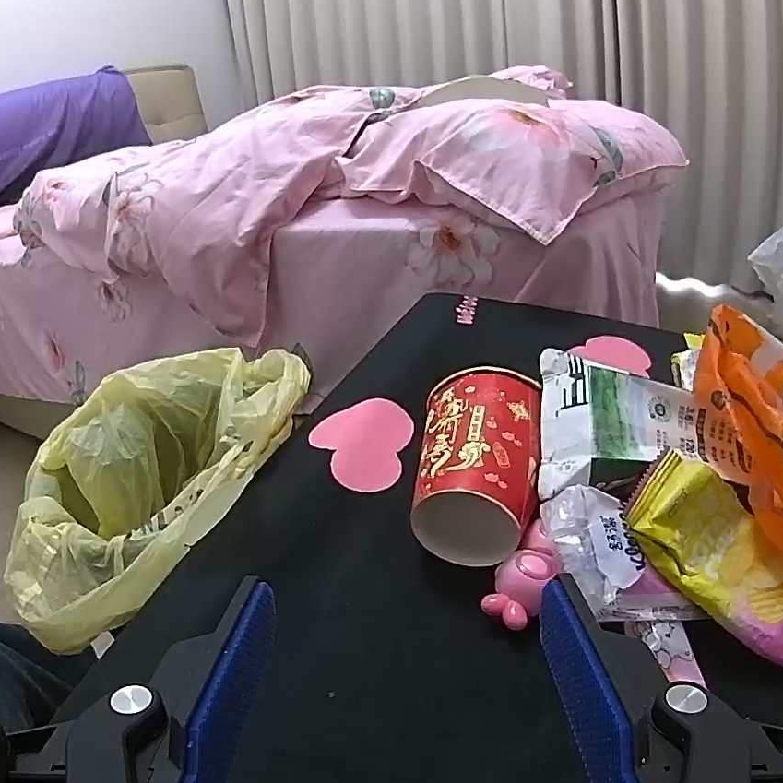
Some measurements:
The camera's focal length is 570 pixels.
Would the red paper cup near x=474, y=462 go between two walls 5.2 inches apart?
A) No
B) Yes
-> B
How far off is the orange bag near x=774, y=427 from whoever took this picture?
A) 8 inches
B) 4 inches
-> A
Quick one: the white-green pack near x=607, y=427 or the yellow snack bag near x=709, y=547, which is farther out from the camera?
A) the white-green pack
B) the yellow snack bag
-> A
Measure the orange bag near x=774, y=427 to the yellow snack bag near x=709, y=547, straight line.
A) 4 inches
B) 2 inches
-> B
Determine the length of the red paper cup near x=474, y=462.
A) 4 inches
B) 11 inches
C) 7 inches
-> A
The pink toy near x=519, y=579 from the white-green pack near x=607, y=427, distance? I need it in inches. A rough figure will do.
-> 3 inches
